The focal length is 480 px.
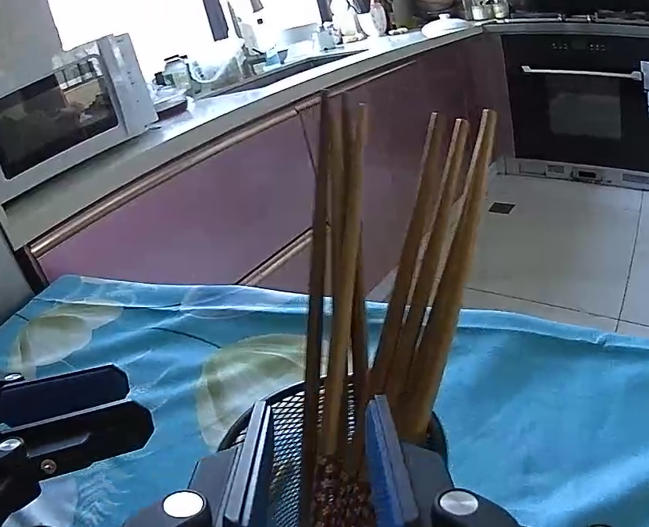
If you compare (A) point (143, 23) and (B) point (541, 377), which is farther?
(A) point (143, 23)

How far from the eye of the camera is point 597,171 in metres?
2.045

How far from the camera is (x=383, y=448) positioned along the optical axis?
93mm

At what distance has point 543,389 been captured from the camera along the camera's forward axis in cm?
27.9

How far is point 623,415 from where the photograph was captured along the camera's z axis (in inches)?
9.48

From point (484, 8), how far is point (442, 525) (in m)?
2.709

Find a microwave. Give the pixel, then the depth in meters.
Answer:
(55, 116), 0.859 meters

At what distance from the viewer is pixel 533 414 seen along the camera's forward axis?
0.871ft

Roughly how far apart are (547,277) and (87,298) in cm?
148.0

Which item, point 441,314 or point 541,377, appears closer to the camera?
point 441,314

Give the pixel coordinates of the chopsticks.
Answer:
[344, 265]

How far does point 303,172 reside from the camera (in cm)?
122.0

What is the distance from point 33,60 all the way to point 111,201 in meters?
0.699

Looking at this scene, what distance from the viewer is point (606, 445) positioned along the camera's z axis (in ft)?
0.749

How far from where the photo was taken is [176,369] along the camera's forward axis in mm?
386

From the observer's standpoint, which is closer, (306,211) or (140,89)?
(140,89)

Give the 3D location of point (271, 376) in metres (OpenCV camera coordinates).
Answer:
(-0.041, 0.085, 0.356)

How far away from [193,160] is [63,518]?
794 mm

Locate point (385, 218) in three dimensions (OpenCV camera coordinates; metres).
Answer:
(0.203, -0.149, 1.580)
